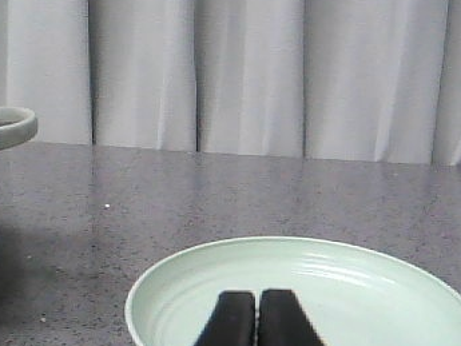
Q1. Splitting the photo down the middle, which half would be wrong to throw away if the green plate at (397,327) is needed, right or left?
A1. right

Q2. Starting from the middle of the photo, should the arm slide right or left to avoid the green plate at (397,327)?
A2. left

